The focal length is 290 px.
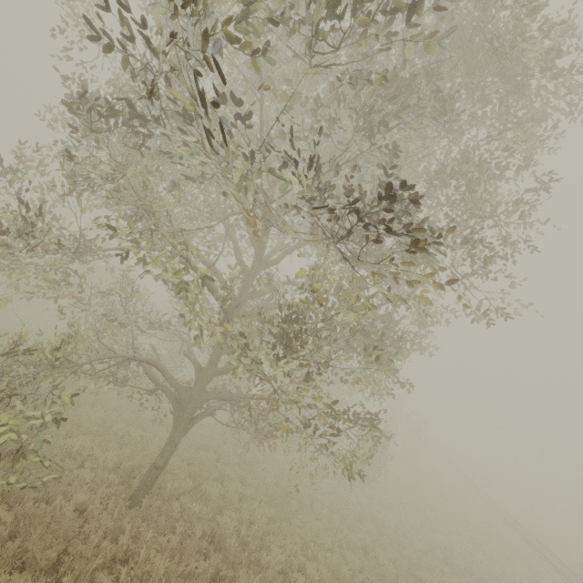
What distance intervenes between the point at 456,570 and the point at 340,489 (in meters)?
5.60

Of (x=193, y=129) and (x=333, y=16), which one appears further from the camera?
(x=193, y=129)

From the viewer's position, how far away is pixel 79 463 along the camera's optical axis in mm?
8805

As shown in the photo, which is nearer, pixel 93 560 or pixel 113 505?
pixel 93 560

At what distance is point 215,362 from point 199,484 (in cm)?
439

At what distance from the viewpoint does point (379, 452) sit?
18.8 m

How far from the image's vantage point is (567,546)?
89.0 feet

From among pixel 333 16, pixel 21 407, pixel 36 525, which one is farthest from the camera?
pixel 36 525

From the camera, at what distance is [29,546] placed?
5.57 m

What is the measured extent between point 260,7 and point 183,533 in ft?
36.4

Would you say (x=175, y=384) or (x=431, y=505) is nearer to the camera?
(x=175, y=384)

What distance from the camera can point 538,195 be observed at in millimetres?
6355

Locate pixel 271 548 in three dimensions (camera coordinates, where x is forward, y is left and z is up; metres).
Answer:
(8.59, 0.58, -7.58)

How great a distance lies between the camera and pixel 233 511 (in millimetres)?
9516

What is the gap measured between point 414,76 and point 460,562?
19207 millimetres

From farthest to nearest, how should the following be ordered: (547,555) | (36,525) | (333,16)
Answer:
(547,555) > (36,525) > (333,16)

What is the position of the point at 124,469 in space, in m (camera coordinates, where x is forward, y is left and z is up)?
(9.30, 5.34, -5.68)

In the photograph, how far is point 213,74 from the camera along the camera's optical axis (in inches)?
432

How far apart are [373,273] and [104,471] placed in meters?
10.5

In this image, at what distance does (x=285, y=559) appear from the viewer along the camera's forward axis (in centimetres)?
862

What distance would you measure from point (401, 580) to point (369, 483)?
795 cm
